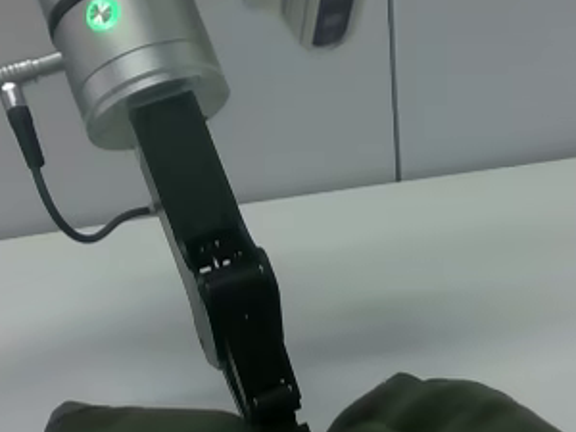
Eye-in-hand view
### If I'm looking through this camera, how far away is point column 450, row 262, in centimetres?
Estimated at 66.9 cm.

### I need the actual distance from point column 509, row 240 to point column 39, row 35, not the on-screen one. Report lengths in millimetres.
Somewhere around 314 mm.

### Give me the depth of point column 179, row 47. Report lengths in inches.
Around 16.3 in.

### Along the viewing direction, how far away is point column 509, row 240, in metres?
The depth is 0.691 m.

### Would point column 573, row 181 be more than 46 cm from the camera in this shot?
yep

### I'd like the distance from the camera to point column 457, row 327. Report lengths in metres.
The depth is 0.588 m.

